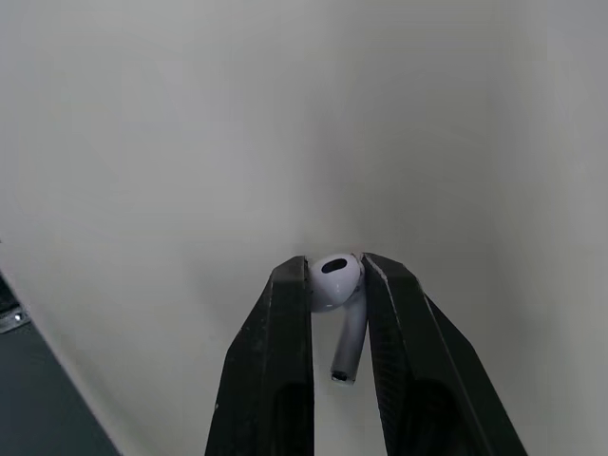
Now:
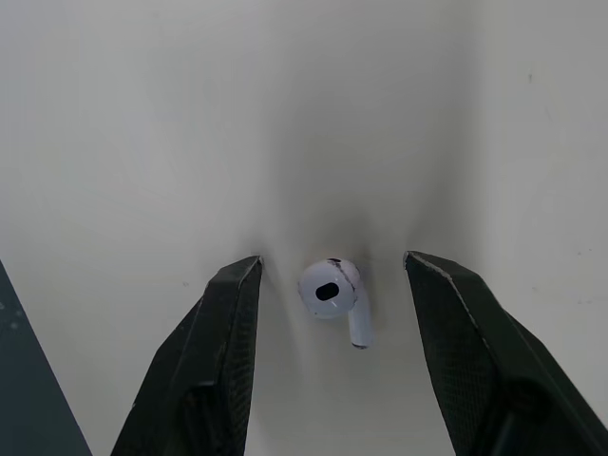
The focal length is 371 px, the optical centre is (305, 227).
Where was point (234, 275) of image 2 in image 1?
on the gripper
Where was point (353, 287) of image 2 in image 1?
moved
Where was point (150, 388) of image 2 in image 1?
on the gripper
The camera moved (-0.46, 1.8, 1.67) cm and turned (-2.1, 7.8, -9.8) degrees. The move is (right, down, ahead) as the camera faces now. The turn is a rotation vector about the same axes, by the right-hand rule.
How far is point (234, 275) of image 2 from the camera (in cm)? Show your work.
In image 1: it moves with the camera, so can't triangulate
Depth by eye: about 8.3 cm
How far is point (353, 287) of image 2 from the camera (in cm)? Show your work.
In image 1: it moved, so can't triangulate
Depth by eye: about 9.8 cm
